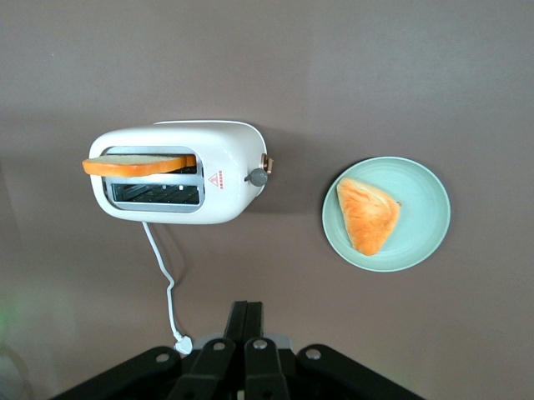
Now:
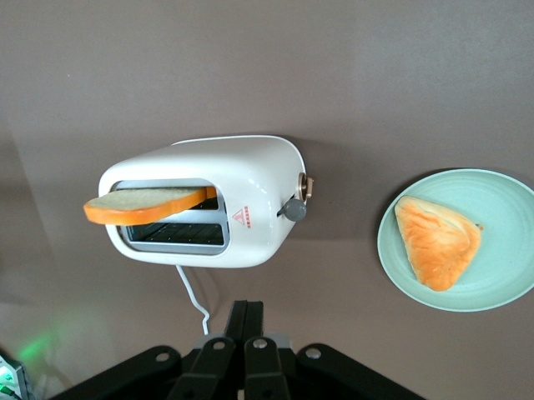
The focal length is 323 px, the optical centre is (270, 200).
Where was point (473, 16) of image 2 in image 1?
[397, 42]
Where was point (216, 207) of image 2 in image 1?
[195, 172]
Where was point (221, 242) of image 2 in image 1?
[197, 202]
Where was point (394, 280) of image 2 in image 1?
[334, 246]
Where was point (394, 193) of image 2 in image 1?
[336, 175]
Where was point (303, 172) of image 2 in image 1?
[265, 153]
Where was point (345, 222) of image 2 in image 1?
[297, 199]
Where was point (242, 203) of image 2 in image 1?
[217, 168]
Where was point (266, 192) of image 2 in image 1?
[237, 162]
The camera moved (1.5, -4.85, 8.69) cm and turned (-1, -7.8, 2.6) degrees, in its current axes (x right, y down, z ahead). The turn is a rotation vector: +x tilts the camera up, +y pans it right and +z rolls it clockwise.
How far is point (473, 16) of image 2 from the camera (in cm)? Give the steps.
Same point in image 1: (397, 42)
Lens distortion: small
Corrected for the turn = (397, 42) rotated by (1, 7.8, -2.6) degrees = (444, 17)
Disparity in x = 444 - 473 = -29 px
Pixels from centre = 444 - 270 = 174 px
Depth = (focal length * move right - pixels from centre * move ahead) / disparity = (323 * 1.5 - 174 * 8.69) / (-29) = (484.5 - 1512.06) / (-29) = -1027.56 / (-29) = 35.4 cm
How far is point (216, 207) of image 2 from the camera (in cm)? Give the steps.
Same point in image 1: (195, 172)
Lens distortion: small
Corrected for the turn = (195, 172) rotated by (1, 7.8, -2.6) degrees = (239, 169)
Disparity in y = 169 - 207 = -38 px
Pixels from centre = 169 - 200 = -31 px
Depth = (focal length * move down - pixels from centre * move ahead) / disparity = (323 * (-4.85) - (-31) * 8.69) / (-38) = (-1566.55 - (-269.39)) / (-38) = -1297.16 / (-38) = 34.1 cm
